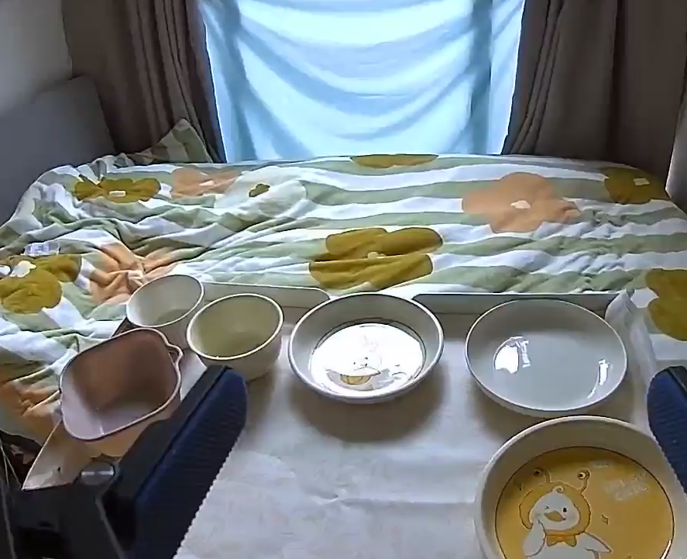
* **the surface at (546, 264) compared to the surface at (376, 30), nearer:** surface at (546, 264)
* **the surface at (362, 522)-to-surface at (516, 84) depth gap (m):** 1.09
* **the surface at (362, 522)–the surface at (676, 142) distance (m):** 1.71
